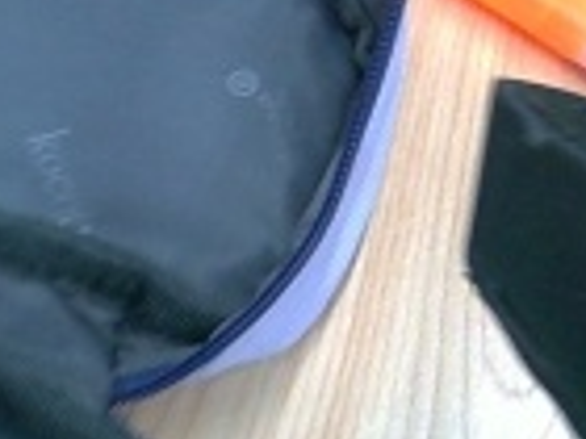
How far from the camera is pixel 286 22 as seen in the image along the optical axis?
0.671 feet

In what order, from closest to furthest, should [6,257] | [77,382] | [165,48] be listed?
[77,382]
[6,257]
[165,48]

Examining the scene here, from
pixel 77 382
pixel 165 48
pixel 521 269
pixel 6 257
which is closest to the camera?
pixel 521 269

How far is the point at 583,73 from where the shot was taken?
0.248 metres

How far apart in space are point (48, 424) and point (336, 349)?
0.076m

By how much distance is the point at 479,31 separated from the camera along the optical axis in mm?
243

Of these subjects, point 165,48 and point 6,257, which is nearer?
point 6,257

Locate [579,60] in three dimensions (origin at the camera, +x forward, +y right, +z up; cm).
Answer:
(23.9, 7.0, 4.0)

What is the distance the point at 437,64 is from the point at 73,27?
0.305 feet

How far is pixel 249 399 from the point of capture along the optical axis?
0.179 meters

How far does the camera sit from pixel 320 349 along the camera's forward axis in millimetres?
189

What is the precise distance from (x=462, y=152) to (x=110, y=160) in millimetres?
87

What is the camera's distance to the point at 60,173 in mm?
176

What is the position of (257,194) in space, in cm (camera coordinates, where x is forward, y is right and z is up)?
(18.5, -0.8, 0.5)

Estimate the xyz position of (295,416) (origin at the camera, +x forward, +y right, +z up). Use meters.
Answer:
(0.181, 0.000, -0.038)

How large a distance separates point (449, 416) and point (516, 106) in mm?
105

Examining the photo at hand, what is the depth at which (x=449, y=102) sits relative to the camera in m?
0.229

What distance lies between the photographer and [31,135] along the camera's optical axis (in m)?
0.178

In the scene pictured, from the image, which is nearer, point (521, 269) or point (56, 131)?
point (521, 269)

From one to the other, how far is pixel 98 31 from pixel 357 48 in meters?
0.057

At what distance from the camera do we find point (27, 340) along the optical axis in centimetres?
15.4

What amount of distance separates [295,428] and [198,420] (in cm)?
1.9
